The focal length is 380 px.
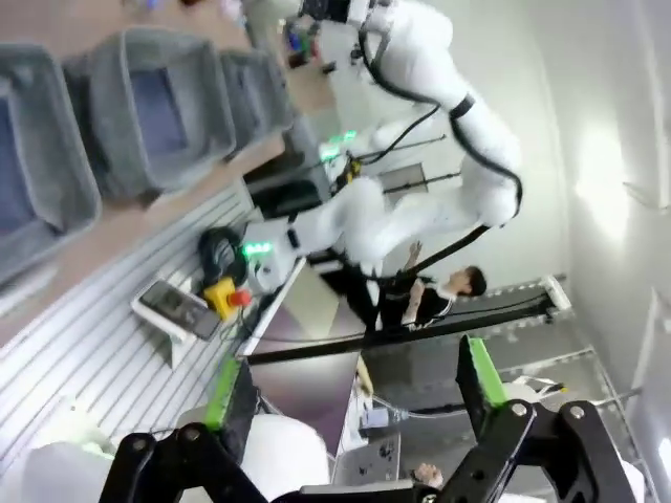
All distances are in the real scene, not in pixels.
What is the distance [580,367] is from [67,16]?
3.620 metres

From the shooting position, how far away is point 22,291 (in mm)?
252

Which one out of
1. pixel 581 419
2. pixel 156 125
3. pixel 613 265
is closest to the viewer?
pixel 581 419

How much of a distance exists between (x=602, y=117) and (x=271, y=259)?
2.580m

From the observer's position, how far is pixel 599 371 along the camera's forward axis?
254.5cm

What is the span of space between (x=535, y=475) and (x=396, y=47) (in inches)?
112.16

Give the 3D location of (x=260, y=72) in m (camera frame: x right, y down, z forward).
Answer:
(-0.205, -0.503, 0.933)

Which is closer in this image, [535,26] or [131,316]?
[131,316]

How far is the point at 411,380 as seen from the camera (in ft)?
10.712

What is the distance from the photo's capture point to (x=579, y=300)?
11.007ft

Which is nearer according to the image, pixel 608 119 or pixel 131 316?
pixel 131 316

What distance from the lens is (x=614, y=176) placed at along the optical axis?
2.184m

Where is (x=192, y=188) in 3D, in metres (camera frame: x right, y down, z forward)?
(-0.255, -0.124, 0.635)

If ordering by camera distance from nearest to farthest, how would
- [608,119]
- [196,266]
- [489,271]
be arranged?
[196,266]
[608,119]
[489,271]

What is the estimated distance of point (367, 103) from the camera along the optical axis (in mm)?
3316

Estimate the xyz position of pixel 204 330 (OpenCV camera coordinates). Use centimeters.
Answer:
(-23.4, 13.0, 64.3)

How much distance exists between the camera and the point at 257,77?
938 millimetres

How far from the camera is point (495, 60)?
288.7 cm

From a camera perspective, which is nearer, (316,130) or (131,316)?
(131,316)

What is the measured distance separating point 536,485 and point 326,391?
2.215 metres

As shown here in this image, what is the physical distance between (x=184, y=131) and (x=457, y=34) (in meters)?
3.149

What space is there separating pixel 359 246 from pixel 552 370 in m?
2.704

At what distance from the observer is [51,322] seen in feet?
1.452
